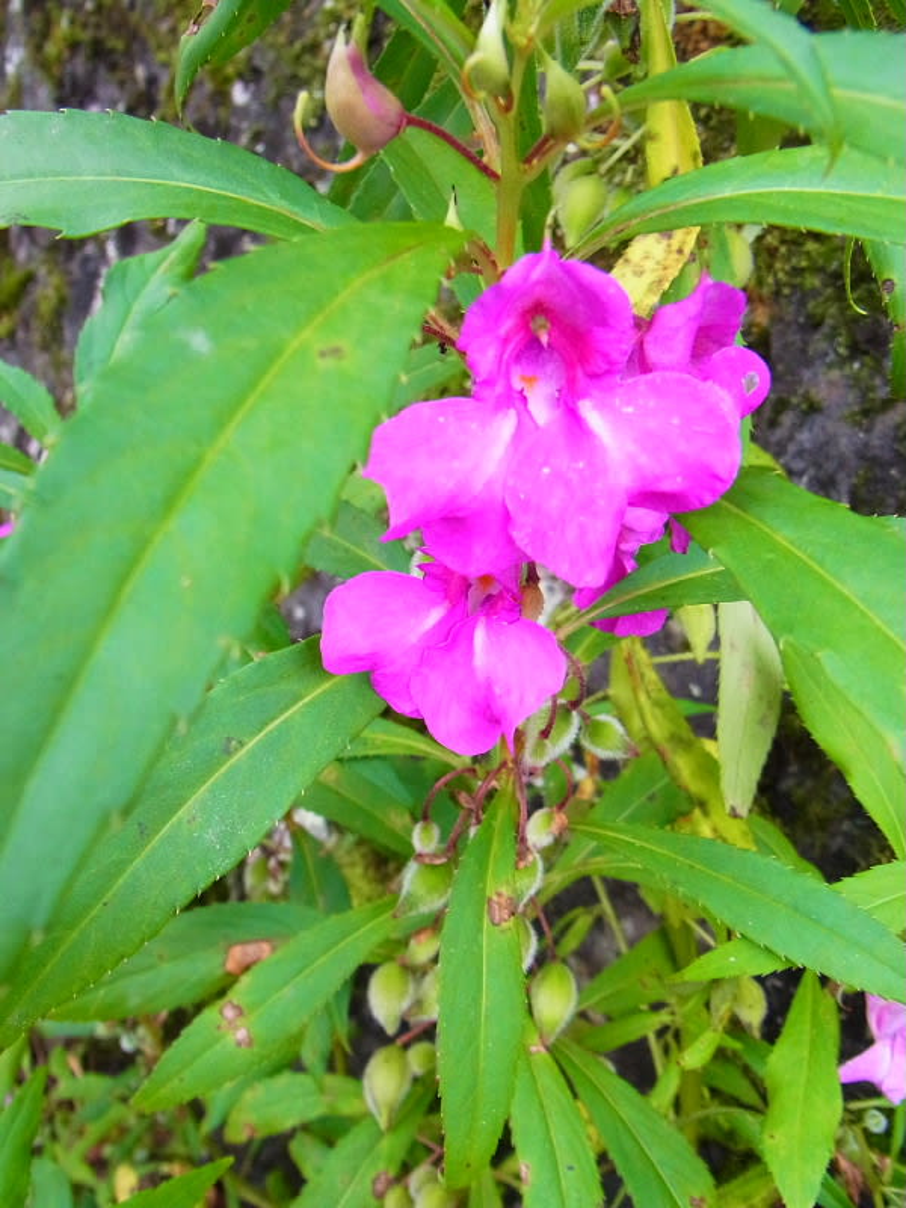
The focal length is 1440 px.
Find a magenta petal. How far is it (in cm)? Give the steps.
Location: (565, 500)
Endpoints: (551, 420), (583, 586)
Size in pixels = sqrt((583 - 551)^2 + (586 - 420)^2) = 169 px
Physical size ≈ 1.9 cm
Distance = focal length * physical size / size in pixels = 1440 * 1.9 / 169 = 16.2 cm
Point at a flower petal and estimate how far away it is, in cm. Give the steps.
Location: (438, 458)
Endpoints: (387, 499), (506, 408)
Size in pixels = sqrt((506 - 387)^2 + (499 - 408)^2) = 150 px
Physical size ≈ 1.6 cm
Distance = focal length * physical size / size in pixels = 1440 * 1.6 / 150 = 15.4 cm
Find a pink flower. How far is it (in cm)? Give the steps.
Location: (565, 425)
Endpoints: (390, 515), (737, 325)
Size in pixels = sqrt((737 - 390)^2 + (515 - 325)^2) = 396 px
Physical size ≈ 4.4 cm
Distance = focal length * physical size / size in pixels = 1440 * 4.4 / 396 = 16.0 cm
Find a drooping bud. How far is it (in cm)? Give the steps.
Location: (360, 100)
Endpoints: (334, 43), (381, 147)
Size in pixels = sqrt((381 - 334)^2 + (147 - 43)^2) = 114 px
Physical size ≈ 1.3 cm
Distance = focal length * physical size / size in pixels = 1440 * 1.3 / 114 = 16.4 cm
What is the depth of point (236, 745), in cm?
19.7
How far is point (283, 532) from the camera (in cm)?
13.5
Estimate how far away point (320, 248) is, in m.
0.151
